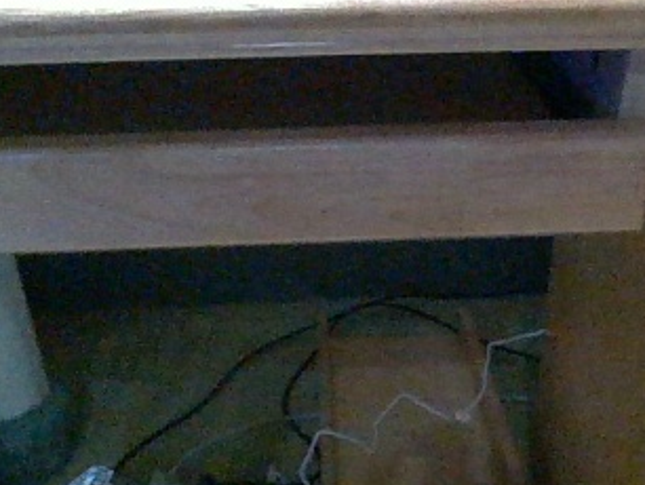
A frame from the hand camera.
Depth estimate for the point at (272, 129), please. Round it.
roughly 36cm

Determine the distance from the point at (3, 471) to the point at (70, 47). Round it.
roughly 86cm

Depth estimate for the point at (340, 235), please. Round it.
roughly 36cm

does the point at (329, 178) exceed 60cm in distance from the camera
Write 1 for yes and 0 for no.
0

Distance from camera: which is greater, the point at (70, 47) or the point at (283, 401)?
the point at (283, 401)

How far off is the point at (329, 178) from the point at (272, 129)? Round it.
roughly 3cm

